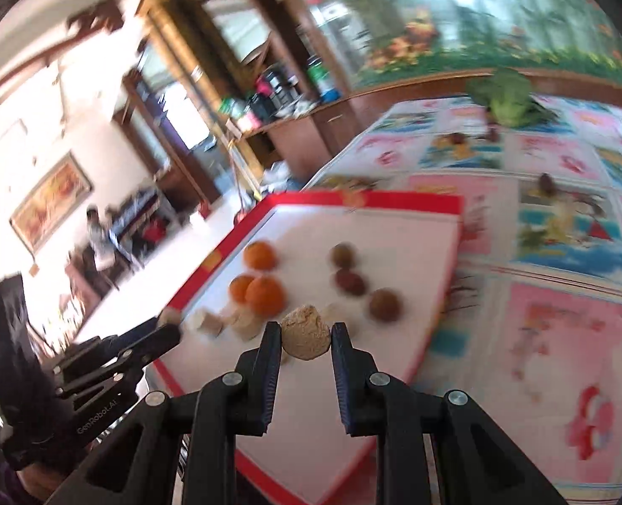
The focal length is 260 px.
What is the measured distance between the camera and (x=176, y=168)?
3335mm

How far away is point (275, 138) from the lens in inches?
65.09

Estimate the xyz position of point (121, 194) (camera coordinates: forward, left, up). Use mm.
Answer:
(3784, 3478, 1105)

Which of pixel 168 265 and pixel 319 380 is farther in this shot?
pixel 168 265

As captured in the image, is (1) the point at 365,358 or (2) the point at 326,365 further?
(2) the point at 326,365

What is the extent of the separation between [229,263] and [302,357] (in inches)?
9.13

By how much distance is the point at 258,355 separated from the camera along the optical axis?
9.1 centimetres

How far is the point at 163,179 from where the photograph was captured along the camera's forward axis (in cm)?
379.8

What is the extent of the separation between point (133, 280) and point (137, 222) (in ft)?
2.67

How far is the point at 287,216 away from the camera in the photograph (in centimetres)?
34.8

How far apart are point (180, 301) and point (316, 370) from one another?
19.9 centimetres

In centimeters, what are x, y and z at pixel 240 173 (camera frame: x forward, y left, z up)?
(222.7, 63.1, 72.3)

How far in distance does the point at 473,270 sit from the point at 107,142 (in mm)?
5444

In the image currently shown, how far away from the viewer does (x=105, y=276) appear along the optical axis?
2924mm

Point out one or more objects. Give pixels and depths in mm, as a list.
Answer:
- oranges [264, 295]: 211 mm
- board [393, 247]: 229 mm

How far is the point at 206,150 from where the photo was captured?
4093mm

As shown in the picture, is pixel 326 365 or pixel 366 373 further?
pixel 326 365

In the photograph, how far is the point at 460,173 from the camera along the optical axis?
0.901 ft
